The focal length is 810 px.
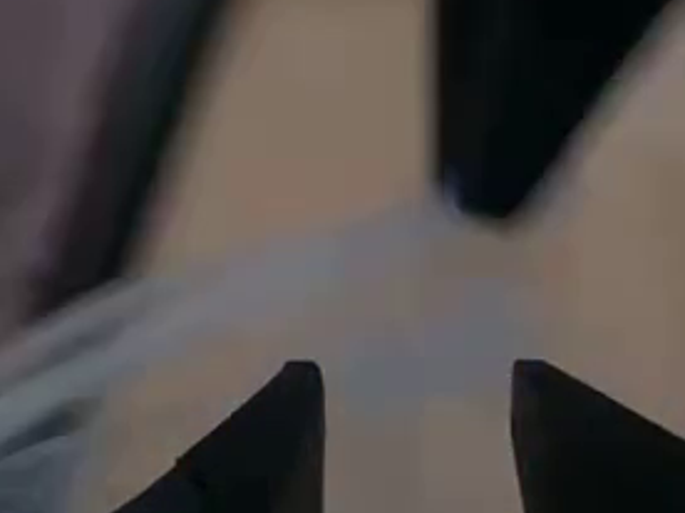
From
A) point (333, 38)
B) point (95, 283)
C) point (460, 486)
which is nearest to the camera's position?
point (460, 486)

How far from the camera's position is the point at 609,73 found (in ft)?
0.422

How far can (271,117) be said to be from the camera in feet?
1.415

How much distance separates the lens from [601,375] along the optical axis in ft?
1.079

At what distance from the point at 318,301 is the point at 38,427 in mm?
155

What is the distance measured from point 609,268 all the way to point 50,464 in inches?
10.92

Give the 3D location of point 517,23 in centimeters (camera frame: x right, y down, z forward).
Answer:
(2.7, -3.5, 12.1)

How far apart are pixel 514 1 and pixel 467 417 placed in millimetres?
245

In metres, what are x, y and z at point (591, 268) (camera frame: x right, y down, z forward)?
(0.108, 0.005, 0.347)

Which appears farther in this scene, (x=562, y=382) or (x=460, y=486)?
(x=460, y=486)

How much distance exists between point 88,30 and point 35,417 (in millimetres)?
924

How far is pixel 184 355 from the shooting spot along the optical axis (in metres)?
0.392

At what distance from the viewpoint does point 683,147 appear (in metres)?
0.355

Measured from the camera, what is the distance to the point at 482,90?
12.5 centimetres

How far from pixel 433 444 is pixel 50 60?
3.256ft

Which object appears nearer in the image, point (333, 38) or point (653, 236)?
point (653, 236)

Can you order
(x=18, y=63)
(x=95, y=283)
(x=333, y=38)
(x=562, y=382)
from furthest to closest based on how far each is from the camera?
1. (x=18, y=63)
2. (x=333, y=38)
3. (x=95, y=283)
4. (x=562, y=382)

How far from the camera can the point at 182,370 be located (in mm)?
389

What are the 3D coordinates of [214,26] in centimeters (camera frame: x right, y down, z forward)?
(-7.4, -13.3, 46.4)

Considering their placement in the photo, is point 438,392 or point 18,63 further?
point 18,63

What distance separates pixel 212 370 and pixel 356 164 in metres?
0.123

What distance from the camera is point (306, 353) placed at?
14.69 inches

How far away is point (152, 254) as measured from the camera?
420mm
